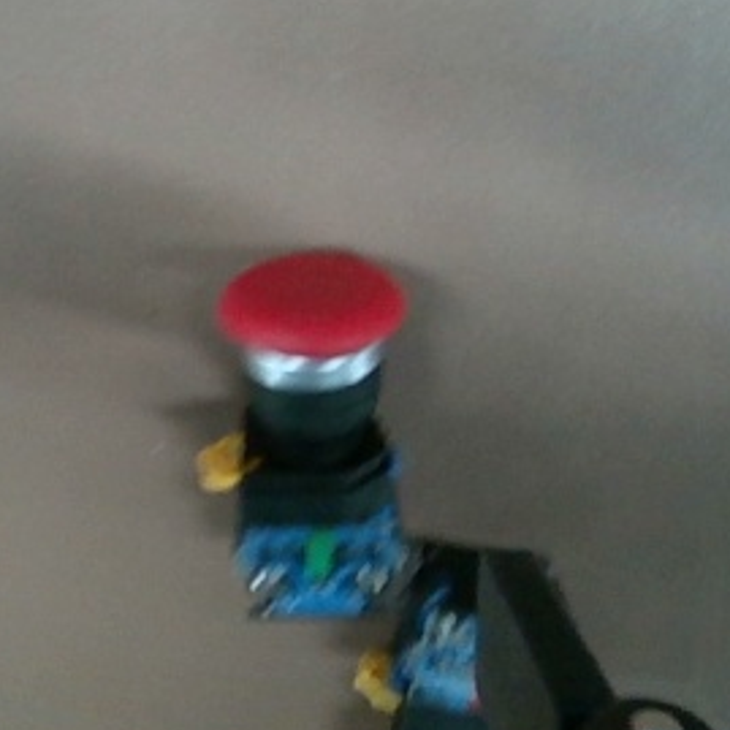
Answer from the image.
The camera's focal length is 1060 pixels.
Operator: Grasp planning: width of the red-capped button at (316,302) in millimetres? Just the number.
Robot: 40
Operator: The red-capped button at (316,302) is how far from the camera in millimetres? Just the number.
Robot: 219
